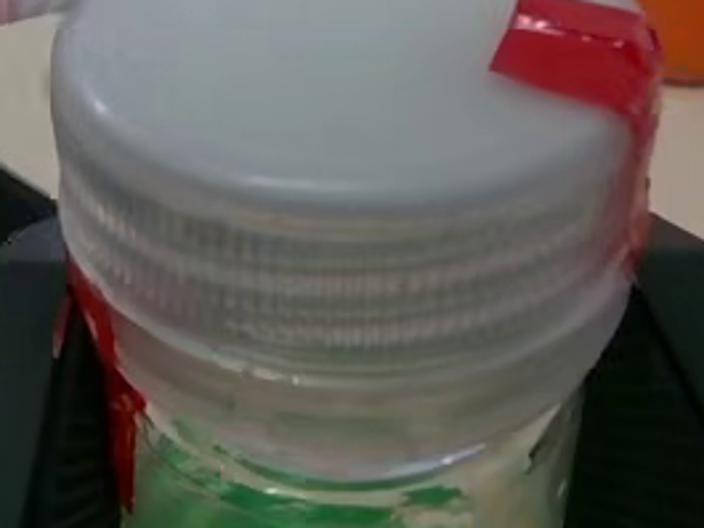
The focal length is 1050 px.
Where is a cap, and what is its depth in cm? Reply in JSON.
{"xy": [341, 187], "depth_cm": 5.6}
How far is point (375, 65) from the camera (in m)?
0.065
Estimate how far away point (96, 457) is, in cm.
7.0
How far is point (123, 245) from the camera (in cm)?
6.3
